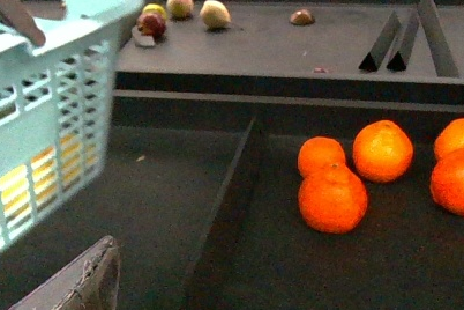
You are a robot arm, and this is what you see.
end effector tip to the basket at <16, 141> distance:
30.1 cm
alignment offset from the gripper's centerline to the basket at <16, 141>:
left 19.2 cm, down 8.9 cm
